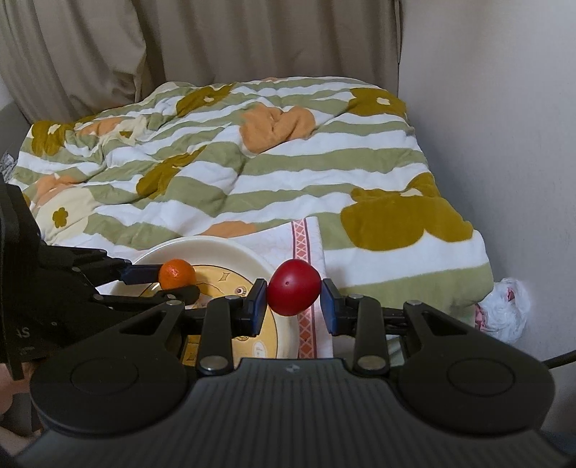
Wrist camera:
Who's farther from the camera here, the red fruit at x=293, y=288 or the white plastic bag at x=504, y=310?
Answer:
white plastic bag
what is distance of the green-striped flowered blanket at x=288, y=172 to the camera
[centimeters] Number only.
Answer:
64.8
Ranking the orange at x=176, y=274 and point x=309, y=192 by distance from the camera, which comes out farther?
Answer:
point x=309, y=192
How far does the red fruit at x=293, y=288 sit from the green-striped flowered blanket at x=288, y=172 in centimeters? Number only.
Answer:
53.6
